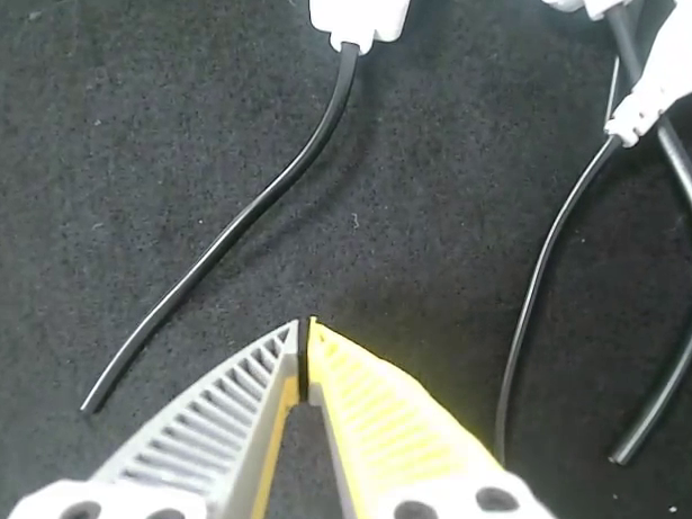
1. From the camera's point of view, is the spot at x=551, y=257 more than 40 cm away?
No.
2. 30 cm: is the spot at x=601, y=375 farther than that from the camera?
No.
3. the depth at the spot at x=208, y=151? Tell me briefly.
Looking through the camera, the spot at x=208, y=151 is about 15.9 cm away.
